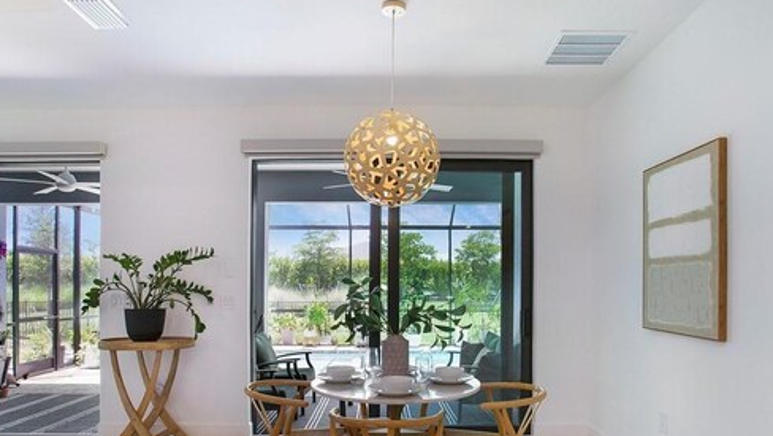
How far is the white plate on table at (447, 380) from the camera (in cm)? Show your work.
Opposite edges: (428, 379), (470, 378)
Real size: about 22.4 cm
Apparent size = sqrt((470 - 428)^2 + (379 - 378)^2) = 42 px
Focal length: about 510 px
Distance from the camera = focal length * real size / apparent size = 510 * 22.4 / 42 = 272.0 cm
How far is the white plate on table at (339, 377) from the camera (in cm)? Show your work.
Opposite edges: (317, 377), (360, 376)
Real size: about 22.7 cm
Apparent size = sqrt((360 - 317)^2 + (377 - 376)^2) = 43 px
Distance from the camera = focal length * real size / apparent size = 510 * 22.7 / 43 = 269.2 cm
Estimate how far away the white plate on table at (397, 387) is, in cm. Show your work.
Opposite edges: (371, 386), (418, 389)
Real size: about 22.2 cm
Apparent size = sqrt((418 - 371)^2 + (389 - 386)^2) = 47 px
Distance from the camera = focal length * real size / apparent size = 510 * 22.2 / 47 = 240.9 cm
